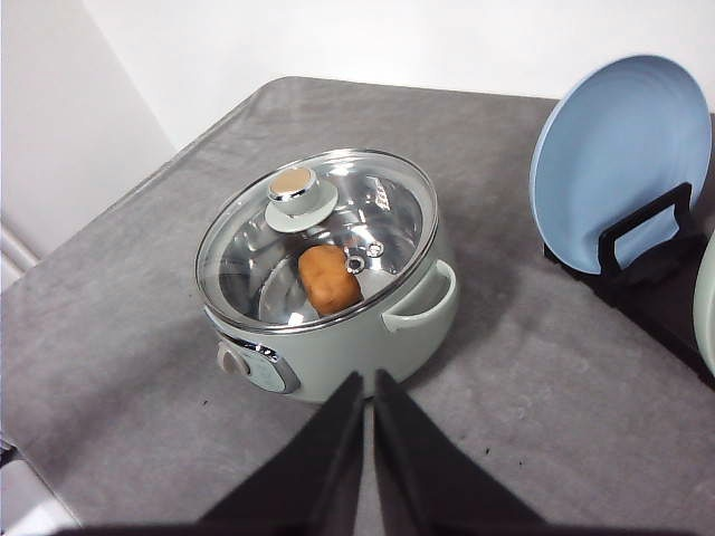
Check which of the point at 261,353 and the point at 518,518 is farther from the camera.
The point at 261,353.
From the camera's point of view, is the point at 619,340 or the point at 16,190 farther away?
The point at 16,190.
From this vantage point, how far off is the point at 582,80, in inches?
~16.6 in.
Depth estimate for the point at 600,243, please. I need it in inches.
~18.5 in.
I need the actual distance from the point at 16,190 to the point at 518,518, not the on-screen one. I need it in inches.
~63.6 in.
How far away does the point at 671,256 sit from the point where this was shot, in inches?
~19.3 in.
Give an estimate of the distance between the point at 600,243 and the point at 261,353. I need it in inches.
~12.7 in.
